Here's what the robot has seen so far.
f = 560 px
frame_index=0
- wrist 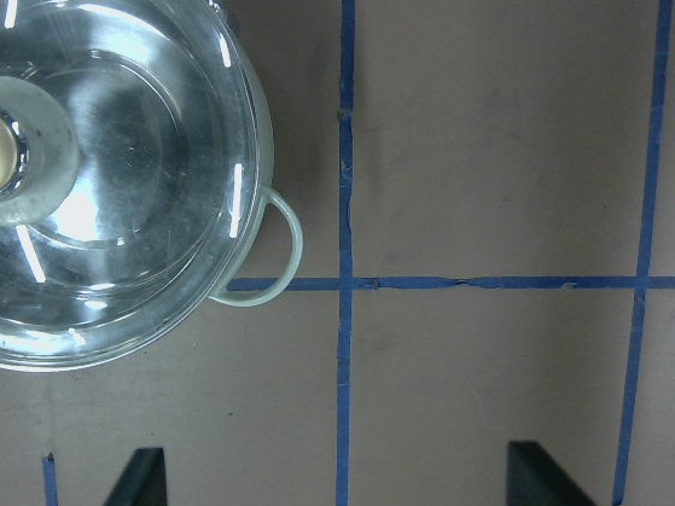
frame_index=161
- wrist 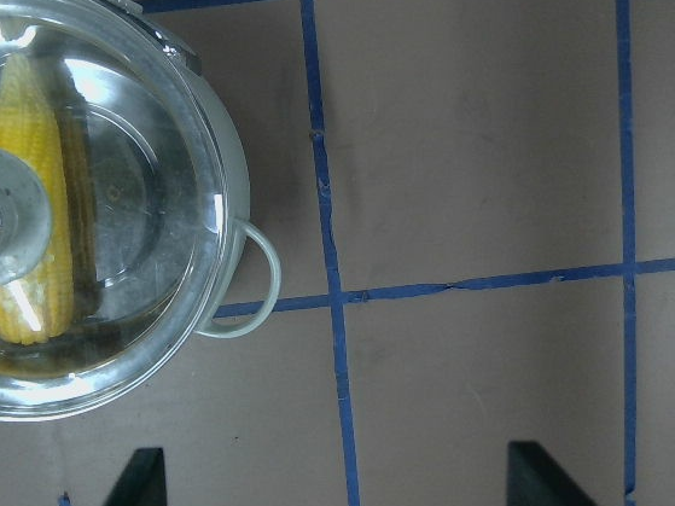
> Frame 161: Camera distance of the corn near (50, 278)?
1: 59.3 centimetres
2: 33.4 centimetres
2
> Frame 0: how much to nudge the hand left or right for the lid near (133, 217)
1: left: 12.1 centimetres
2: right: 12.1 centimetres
1
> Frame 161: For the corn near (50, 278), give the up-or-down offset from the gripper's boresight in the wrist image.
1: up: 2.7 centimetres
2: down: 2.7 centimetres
1
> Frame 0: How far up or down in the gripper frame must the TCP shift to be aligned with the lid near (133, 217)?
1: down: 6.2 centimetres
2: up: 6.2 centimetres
2
